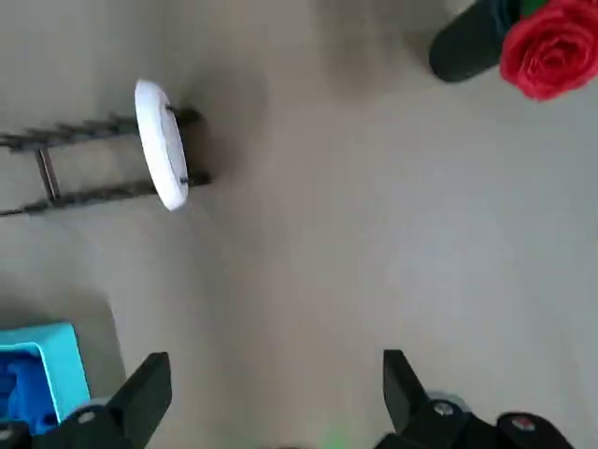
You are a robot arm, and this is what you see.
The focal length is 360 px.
Q: What is the distance between the spot at (352,247) and the spot at (476,114), measured point to point? Use inches.
A: 12.7 inches.
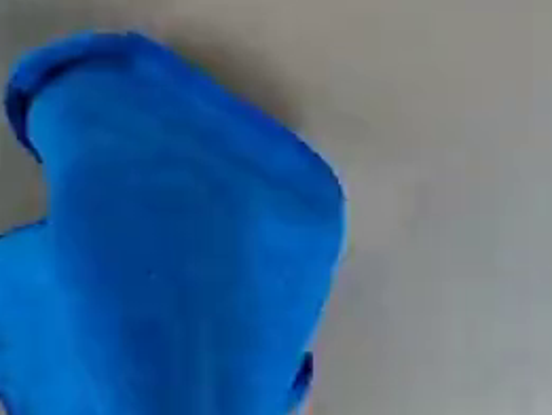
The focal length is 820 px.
Q: What is the distance between the spot at (56,411) and the spot at (231,394), measured point to point? Use inches.
A: 2.1 inches.
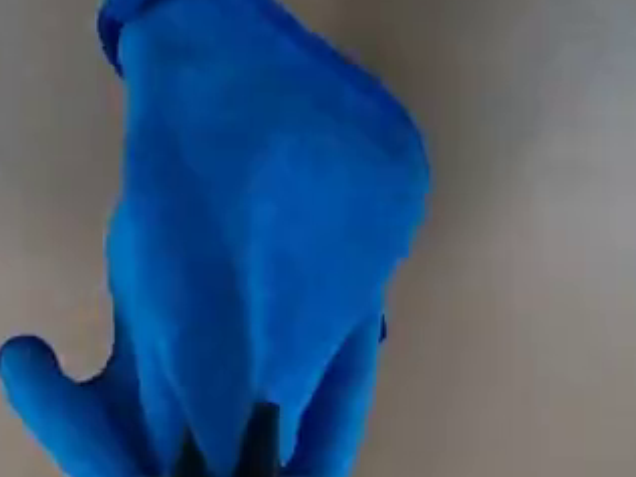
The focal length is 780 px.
Q: What is the distance between the spot at (498,133) and the spot at (77,172), measured point to point? Use inches.
A: 7.6 inches.
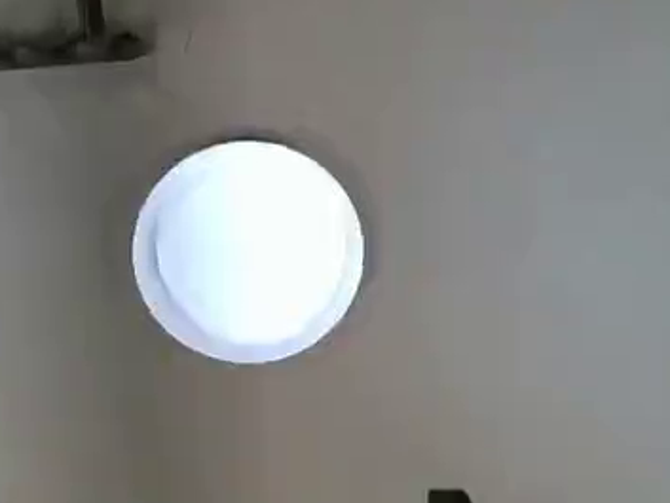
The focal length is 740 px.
Q: What is the distance between the spot at (509,211) and the spot at (382,122), measured point to point? Use inches.
A: 5.1 inches.
